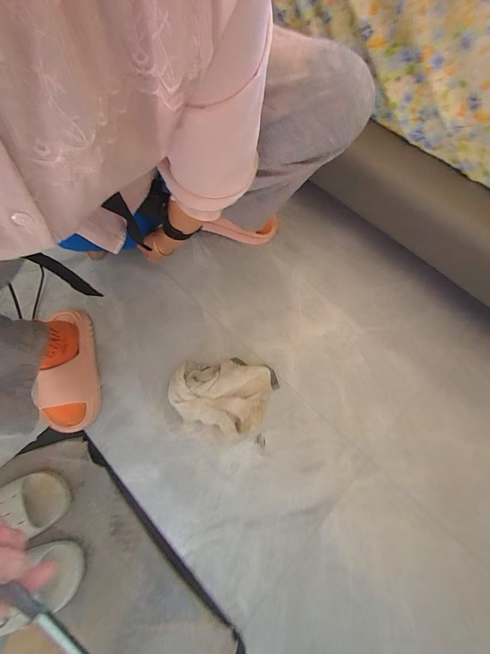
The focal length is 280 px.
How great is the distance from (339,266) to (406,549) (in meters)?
0.588

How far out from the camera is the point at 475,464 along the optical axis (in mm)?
545

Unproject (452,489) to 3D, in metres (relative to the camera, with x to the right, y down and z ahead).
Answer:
(0.395, 0.310, 0.533)

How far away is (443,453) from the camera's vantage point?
55.3 centimetres

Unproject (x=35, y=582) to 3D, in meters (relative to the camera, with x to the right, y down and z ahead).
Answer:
(-0.155, 0.189, 0.206)

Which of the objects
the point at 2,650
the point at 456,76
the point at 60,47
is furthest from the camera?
the point at 2,650

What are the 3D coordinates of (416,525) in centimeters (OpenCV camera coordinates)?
(32.0, 37.0, 52.0)

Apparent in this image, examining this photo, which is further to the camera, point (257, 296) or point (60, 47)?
point (257, 296)

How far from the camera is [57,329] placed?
0.553 metres

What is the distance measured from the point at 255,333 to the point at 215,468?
0.294 m

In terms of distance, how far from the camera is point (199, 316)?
653mm

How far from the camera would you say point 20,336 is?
42.7 cm

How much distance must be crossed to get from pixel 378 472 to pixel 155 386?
48.8 cm

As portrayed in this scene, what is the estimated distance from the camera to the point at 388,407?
58.5cm

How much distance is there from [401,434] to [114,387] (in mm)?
614

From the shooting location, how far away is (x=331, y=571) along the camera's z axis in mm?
505

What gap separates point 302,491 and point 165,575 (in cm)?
29.2

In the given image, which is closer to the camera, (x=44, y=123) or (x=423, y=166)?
(x=44, y=123)

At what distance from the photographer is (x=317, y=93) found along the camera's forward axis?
0.325 m

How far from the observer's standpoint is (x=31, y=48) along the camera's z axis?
0.411 feet

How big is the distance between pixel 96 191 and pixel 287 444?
0.542 meters

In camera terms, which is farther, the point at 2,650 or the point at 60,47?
the point at 2,650

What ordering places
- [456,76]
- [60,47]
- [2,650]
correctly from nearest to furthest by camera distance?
[60,47], [456,76], [2,650]
